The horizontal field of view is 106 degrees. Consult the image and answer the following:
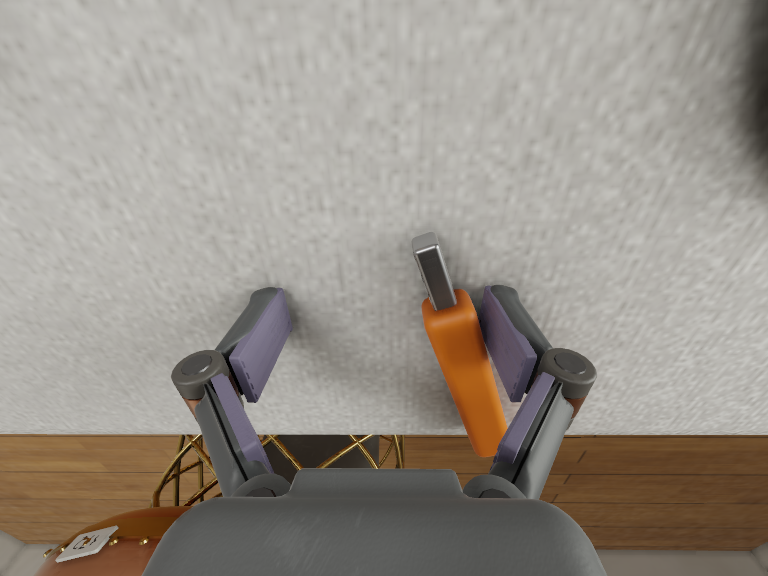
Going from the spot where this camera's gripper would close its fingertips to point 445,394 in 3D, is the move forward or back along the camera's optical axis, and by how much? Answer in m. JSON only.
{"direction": "forward", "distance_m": 0.035}

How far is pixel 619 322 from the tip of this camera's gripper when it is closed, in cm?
11.5

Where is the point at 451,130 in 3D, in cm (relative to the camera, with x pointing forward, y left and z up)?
(9.8, -2.3, 5.3)

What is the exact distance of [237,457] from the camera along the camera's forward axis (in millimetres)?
70

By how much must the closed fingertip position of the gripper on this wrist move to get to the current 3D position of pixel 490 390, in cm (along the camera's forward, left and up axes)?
(0.0, -5.0, -3.8)

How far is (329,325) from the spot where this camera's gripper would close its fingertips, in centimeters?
3.0

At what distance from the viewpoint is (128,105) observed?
9.5 centimetres

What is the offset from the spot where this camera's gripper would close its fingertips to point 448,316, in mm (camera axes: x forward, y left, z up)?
(-20, -26, -1)

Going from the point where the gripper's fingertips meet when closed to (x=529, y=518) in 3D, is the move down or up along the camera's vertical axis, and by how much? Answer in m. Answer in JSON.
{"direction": "down", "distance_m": 0.026}

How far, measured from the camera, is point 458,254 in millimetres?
123

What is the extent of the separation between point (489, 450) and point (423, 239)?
0.130 m

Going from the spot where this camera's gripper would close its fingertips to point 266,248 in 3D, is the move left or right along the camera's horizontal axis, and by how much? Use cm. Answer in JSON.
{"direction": "left", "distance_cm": 5.0}

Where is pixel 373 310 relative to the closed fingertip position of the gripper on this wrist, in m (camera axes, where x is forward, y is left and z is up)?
(0.003, 0.005, 0.000)

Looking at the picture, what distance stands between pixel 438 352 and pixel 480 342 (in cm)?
1.8

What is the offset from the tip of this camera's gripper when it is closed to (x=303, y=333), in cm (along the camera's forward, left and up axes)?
(1.1, 4.1, -1.3)

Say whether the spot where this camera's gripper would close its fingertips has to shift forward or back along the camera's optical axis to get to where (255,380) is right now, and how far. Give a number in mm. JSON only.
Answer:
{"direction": "back", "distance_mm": 31}

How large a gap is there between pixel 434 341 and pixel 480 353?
0.069ft

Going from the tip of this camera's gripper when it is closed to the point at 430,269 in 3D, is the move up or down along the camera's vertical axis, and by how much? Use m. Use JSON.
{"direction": "up", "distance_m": 0.017}

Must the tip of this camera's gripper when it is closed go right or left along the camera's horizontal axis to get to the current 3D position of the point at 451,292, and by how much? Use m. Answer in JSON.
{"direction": "right", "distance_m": 0.026}

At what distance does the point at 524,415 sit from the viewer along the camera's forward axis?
0.076m
